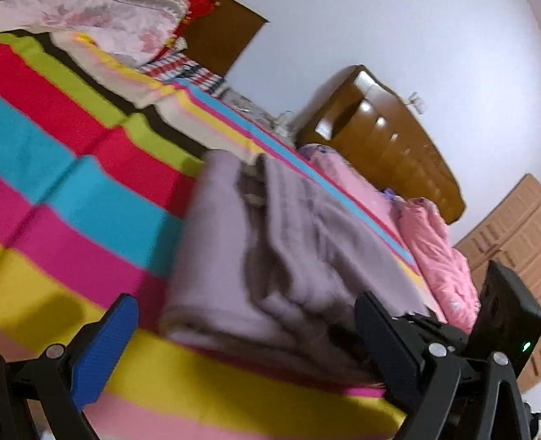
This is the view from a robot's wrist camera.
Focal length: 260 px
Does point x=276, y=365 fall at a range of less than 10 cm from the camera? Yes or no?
no
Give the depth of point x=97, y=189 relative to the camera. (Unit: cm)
16.3
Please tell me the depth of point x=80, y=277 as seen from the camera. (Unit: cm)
11.9
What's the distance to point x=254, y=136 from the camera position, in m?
0.472
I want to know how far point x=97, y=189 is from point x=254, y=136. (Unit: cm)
35.0
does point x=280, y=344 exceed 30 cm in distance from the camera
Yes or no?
no
